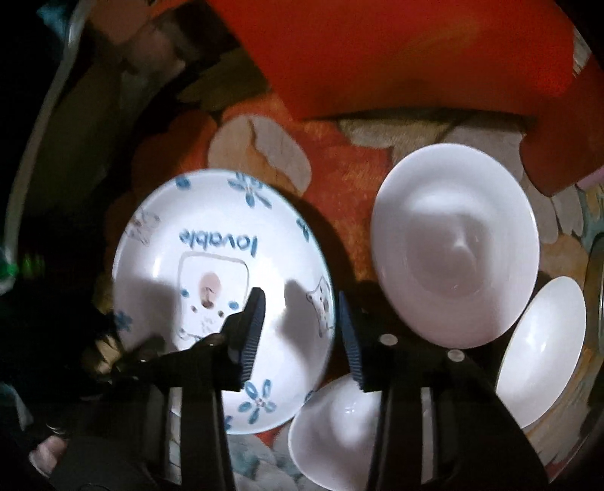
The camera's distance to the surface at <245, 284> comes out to 15 centimeters.
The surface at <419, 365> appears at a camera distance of 6 centimeters.
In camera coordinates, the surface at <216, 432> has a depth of 4 centimeters.
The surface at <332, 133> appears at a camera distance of 17 centimeters.
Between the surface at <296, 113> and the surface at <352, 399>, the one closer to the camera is the surface at <352, 399>.
